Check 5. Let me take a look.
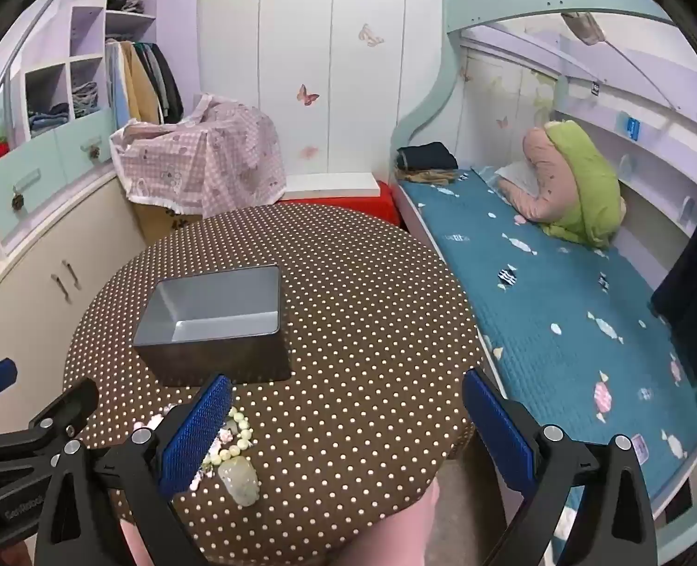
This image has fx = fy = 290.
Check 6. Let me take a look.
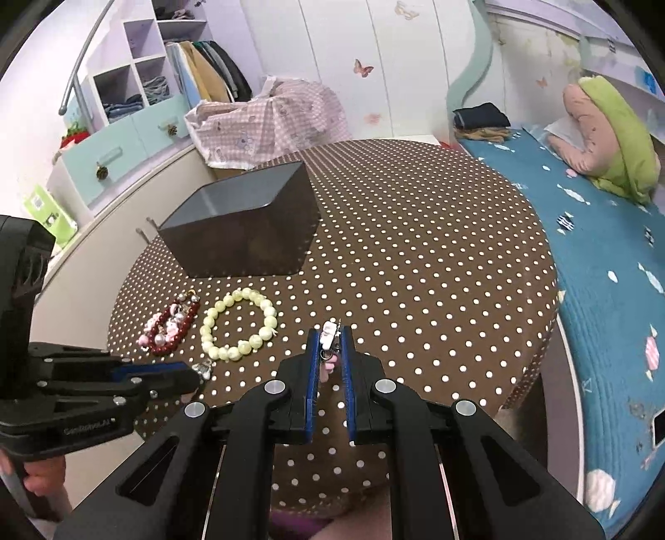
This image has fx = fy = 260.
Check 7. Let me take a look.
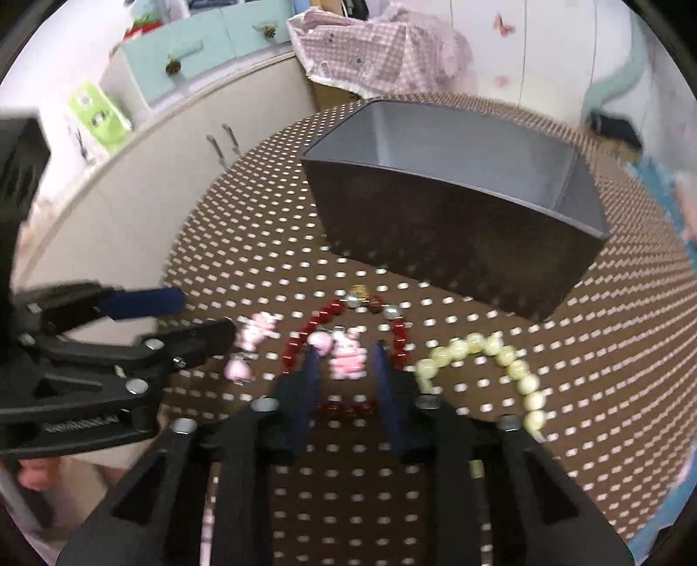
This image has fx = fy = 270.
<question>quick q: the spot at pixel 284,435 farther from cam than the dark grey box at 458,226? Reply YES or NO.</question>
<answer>NO</answer>
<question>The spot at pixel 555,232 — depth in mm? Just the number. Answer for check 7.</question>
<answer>76</answer>
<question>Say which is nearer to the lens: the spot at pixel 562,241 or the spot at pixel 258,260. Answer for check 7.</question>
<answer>spot at pixel 562,241</answer>
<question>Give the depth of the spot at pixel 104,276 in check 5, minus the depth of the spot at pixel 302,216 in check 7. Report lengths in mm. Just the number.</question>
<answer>606</answer>
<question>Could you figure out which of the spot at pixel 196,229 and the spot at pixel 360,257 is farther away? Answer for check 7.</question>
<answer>spot at pixel 196,229</answer>
